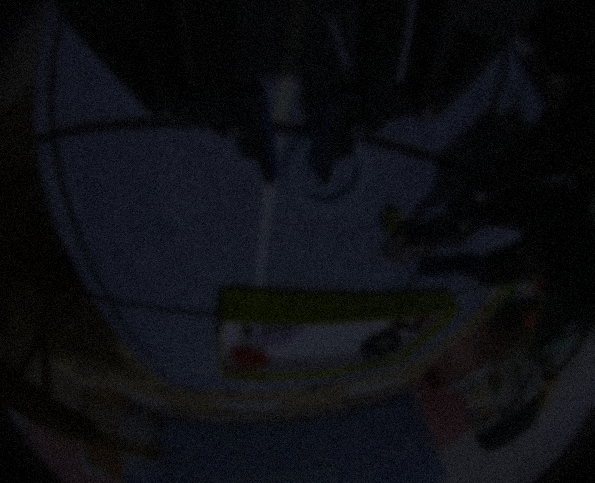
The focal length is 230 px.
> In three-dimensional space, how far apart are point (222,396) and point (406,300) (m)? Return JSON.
{"result_m": 0.756}
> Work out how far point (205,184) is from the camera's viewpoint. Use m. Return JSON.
{"result_m": 0.123}
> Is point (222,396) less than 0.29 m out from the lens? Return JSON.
{"result": false}
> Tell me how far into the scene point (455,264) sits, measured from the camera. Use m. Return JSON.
{"result_m": 0.164}
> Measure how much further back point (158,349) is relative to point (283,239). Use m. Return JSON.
{"result_m": 0.073}
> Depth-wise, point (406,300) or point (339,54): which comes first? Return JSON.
{"result": "point (339,54)"}
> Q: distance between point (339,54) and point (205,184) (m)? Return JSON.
{"result_m": 0.103}
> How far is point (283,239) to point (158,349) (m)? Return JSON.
{"result_m": 0.240}
